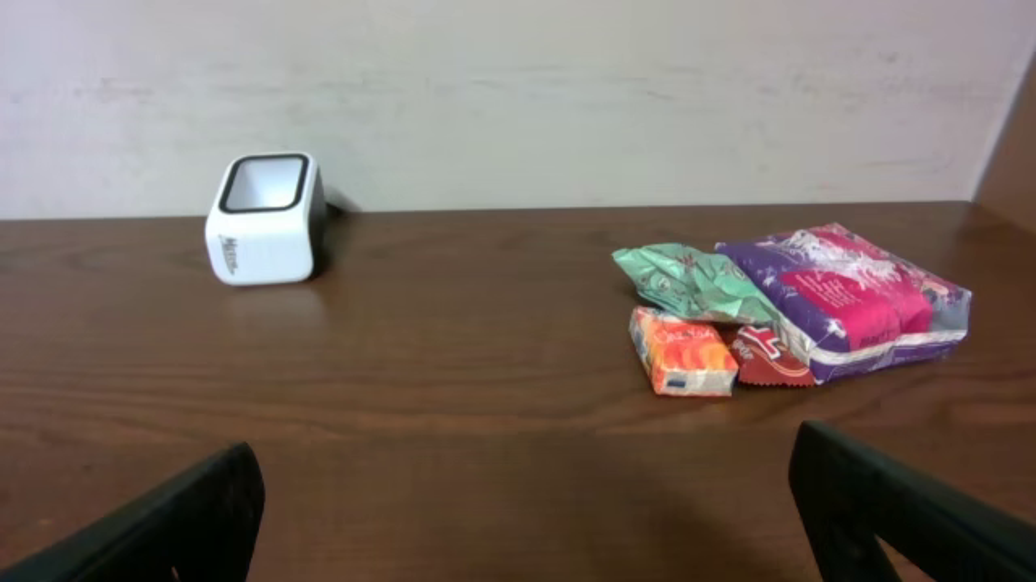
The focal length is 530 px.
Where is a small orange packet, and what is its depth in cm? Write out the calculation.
Location: (688, 362)
Edges: (638, 351), (729, 351)
Apparent size = 729 - 638 = 91 px
Real size ≈ 5.8 cm
Depth = focal length * real size / apparent size = 530 * 5.8 / 91 = 33.8 cm
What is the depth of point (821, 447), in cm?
8.7
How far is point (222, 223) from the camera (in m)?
0.445
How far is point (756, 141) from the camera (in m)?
0.579
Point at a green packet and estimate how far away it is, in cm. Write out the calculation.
Location: (688, 280)
Edges: (616, 264), (770, 303)
Apparent size = sqrt((770 - 616)^2 + (303 - 264)^2) = 159 px
Real size ≈ 11.0 cm
Depth = focal length * real size / apparent size = 530 * 11.0 / 159 = 36.7 cm
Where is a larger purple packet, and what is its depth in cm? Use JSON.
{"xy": [871, 316], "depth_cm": 33.2}
